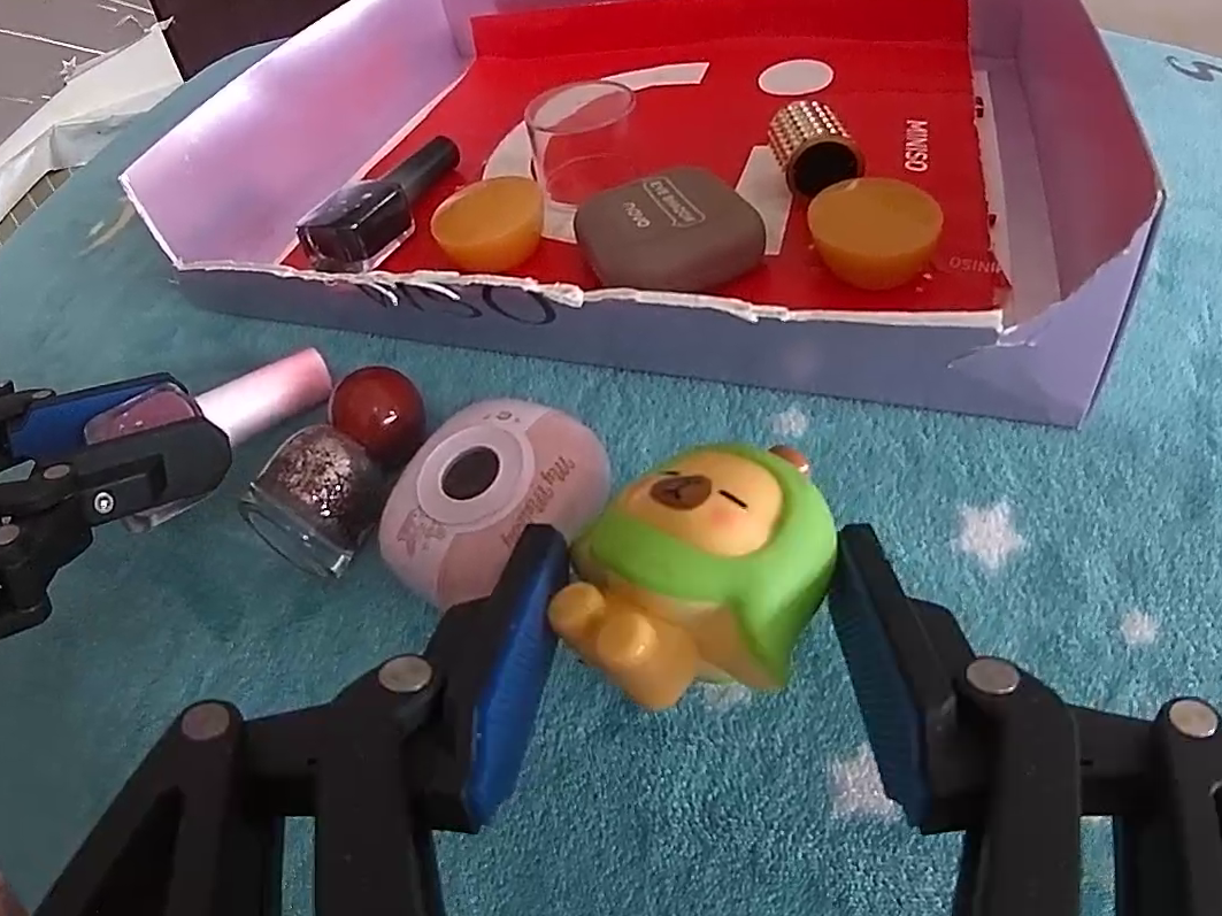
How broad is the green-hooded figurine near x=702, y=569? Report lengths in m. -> Close to 0.037 meters.
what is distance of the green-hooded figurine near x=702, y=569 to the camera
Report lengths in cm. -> 9.6 centimeters.
